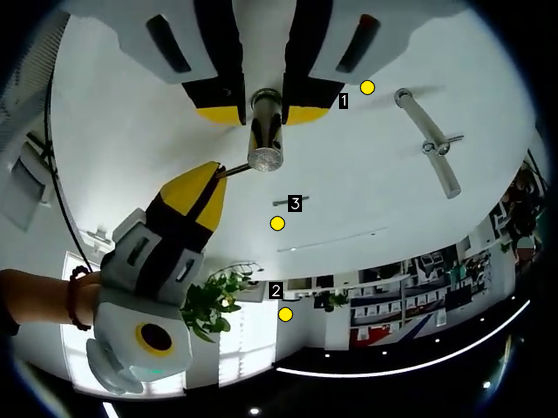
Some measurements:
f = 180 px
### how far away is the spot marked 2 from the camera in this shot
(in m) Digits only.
4.061

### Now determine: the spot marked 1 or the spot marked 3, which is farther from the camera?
spot marked 3

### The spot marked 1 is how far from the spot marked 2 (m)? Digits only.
4.880

